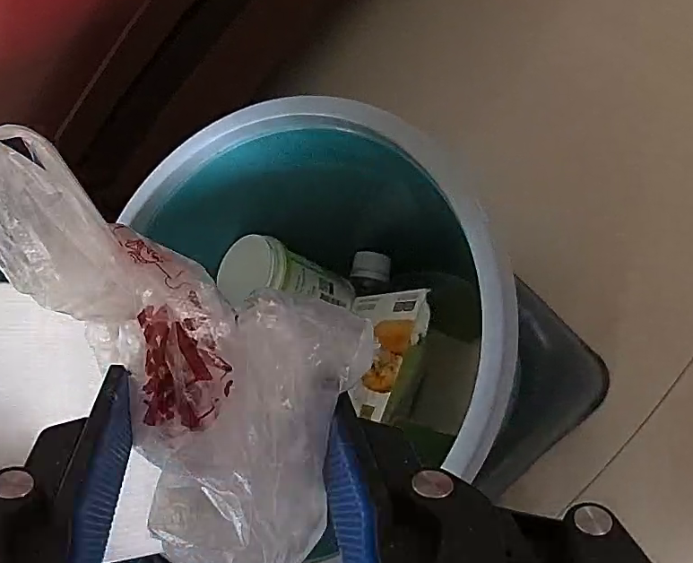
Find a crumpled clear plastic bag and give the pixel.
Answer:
(259, 384)

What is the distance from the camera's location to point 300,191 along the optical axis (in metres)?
0.31

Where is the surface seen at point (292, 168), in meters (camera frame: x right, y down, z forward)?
(-0.028, -0.059, 0.288)

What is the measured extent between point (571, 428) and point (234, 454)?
1.574 feet

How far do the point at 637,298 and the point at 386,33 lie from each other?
498 mm

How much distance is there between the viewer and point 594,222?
56.5cm

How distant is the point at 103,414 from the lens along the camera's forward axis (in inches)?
3.64

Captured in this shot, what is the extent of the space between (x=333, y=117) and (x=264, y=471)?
0.17 metres

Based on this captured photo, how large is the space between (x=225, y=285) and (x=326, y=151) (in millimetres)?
111

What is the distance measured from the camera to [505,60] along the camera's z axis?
0.65 m

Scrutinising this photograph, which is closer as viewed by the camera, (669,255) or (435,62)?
(669,255)

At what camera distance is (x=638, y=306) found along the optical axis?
525 mm

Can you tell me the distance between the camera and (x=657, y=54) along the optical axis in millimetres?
560

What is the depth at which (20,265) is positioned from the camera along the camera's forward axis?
109mm

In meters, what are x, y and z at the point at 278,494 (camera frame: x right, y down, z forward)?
(-0.014, 0.049, 0.120)

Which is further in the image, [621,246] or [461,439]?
[621,246]

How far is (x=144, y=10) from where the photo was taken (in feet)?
1.59

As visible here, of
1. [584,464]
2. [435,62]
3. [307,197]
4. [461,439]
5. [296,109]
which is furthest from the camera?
[435,62]
